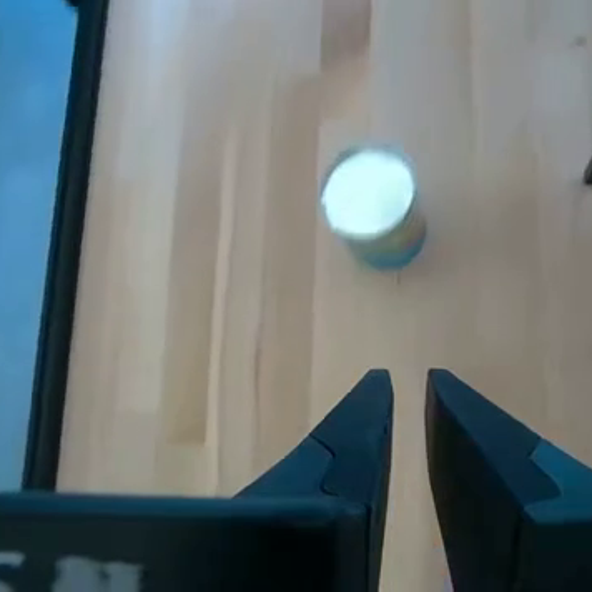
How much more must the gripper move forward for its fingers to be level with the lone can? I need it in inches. 10.9
